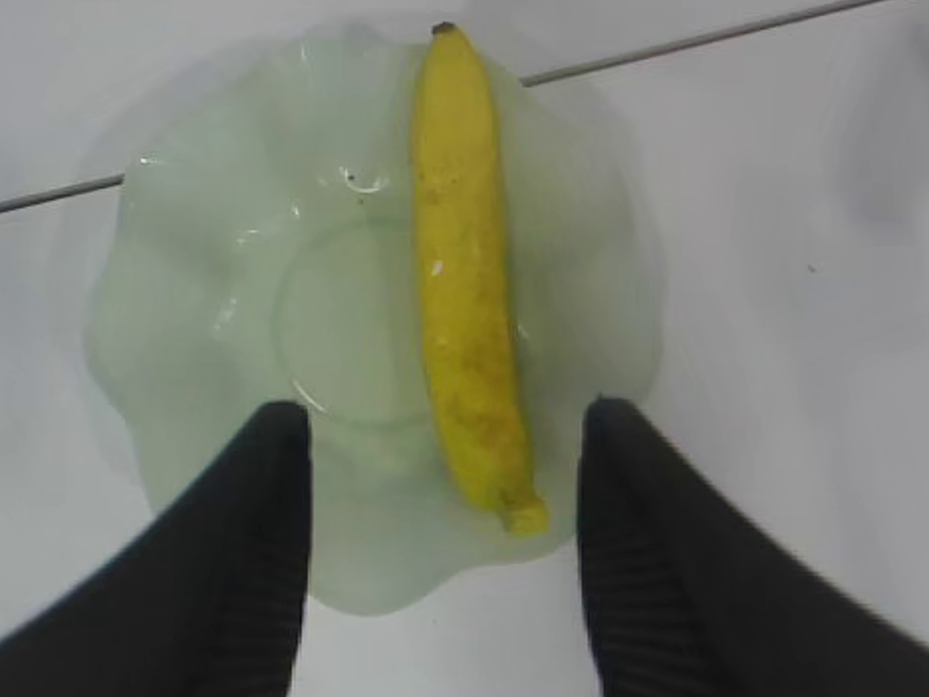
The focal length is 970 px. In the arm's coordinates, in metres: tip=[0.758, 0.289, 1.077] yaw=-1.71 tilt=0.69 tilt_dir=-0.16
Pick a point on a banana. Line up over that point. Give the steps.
Banana: at (469, 286)
Going straight down, the gripper lands at: (422, 517)
Gap right in the image: about 0.017 m
Gap up in the image: about 0.086 m
Image right, in the arm's axes = (cos(yaw), sin(yaw)) = (cos(-1.71), sin(-1.71)) = (-0.139, -0.990)
Image up, in the arm's axes = (-sin(yaw), cos(yaw)) = (0.990, -0.139)
Move = gap right * image right + gap up * image up = 0.017 * (-0.139, -0.990) + 0.086 * (0.990, -0.139) = (0.083, -0.029) m
Target = tip + move = (0.758, 0.289) + (0.083, -0.029) = (0.841, 0.260) m
Distance to move = sqrt(0.083^2 + (-0.029)^2) = 0.088 m
Lined up already (within 0.02 m)? 0.088 >= 0.02, so no
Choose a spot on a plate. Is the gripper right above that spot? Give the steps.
Plate: at (189, 344)
Going straight down, the gripper lands at: (422, 517)
Gap right in the image: about -0.095 m
Gap up in the image: about 0.064 m
Image right, in the arm's axes = (cos(yaw), sin(yaw)) = (cos(-1.71), sin(-1.71)) = (-0.139, -0.990)
Image up, in the arm's axes = (-sin(yaw), cos(yaw)) = (0.990, -0.139)
Move = gap right * image right + gap up * image up = -0.095 * (-0.139, -0.990) + 0.064 * (0.990, -0.139) = (0.077, 0.085) m
Target = tip + move = (0.758, 0.289) + (0.077, 0.085) = (0.835, 0.374) m
Distance to move = sqrt(0.077^2 + 0.085^2) = 0.115 m
Lined up (within 0.02 m)? 0.115 >= 0.02, so no
